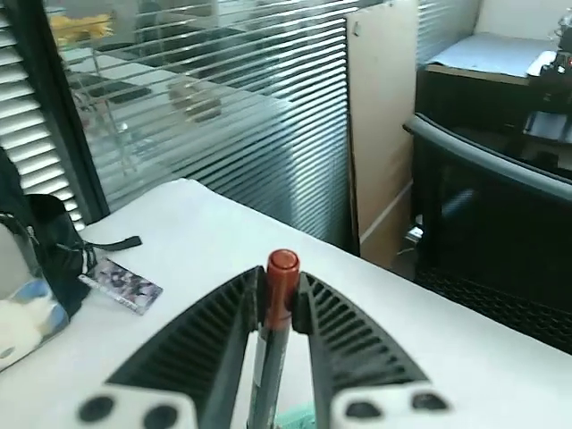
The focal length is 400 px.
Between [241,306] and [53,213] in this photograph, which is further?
[53,213]

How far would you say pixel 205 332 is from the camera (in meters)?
0.10

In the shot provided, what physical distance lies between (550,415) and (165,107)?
756 mm

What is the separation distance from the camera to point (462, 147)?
19.93 inches

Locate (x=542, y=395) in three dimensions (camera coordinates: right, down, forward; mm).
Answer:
(269, 196, 437)

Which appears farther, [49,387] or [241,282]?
[49,387]

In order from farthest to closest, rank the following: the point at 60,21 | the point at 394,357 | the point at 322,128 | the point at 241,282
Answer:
the point at 322,128, the point at 60,21, the point at 241,282, the point at 394,357

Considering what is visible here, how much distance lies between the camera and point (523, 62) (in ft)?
4.59

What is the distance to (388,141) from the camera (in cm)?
131.8

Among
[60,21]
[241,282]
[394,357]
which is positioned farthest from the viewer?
[60,21]

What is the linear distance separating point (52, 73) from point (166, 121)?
22.7cm

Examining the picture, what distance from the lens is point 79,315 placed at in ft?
1.81

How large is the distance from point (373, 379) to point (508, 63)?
158.4cm

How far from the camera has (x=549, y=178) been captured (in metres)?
0.45

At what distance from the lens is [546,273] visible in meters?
0.60

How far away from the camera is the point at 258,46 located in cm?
89.7

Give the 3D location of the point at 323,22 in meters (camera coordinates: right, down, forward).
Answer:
(0.074, -0.487, 1.025)

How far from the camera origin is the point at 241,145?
963mm

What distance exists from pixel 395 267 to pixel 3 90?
1391mm

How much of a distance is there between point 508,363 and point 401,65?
1005mm

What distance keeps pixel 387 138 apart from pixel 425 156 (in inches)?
29.71

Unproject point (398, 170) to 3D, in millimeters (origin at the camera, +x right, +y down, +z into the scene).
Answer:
(371, -160, 1446)

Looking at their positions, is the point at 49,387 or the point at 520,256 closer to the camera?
the point at 49,387
